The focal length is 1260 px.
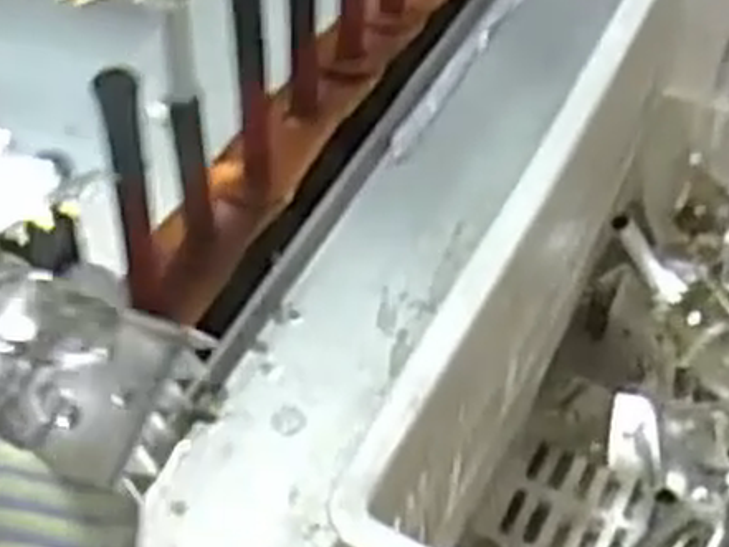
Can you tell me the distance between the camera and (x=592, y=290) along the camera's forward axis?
78.4 centimetres

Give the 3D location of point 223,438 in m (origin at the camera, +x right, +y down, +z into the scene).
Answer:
(-0.063, 0.074, 0.566)

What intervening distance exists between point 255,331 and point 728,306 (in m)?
0.27

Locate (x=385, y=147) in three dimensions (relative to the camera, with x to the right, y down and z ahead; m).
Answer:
(0.012, -0.068, 0.686)

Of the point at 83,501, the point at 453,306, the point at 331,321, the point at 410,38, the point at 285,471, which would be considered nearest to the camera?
the point at 83,501

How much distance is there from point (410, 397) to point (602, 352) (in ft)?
1.09

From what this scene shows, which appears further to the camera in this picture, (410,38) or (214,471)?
(410,38)

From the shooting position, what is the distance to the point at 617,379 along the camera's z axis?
30.18 inches

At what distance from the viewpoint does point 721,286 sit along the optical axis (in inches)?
28.14

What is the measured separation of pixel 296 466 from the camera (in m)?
0.56

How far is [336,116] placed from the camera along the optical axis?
67.3 centimetres

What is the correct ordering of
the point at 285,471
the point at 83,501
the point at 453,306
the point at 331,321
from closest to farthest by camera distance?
the point at 83,501 → the point at 453,306 → the point at 285,471 → the point at 331,321

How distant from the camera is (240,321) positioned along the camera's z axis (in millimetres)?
612

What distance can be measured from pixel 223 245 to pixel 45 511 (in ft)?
0.95

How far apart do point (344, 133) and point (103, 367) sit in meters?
0.36

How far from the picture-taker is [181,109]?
54.1 centimetres

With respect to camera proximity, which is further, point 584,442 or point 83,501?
point 584,442

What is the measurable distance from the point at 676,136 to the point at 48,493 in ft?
1.85

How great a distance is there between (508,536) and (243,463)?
21.5 centimetres

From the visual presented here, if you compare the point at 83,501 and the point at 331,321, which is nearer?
the point at 83,501

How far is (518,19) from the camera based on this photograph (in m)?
0.75

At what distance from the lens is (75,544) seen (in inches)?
13.45

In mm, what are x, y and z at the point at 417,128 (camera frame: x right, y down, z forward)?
(29, -80, 696)
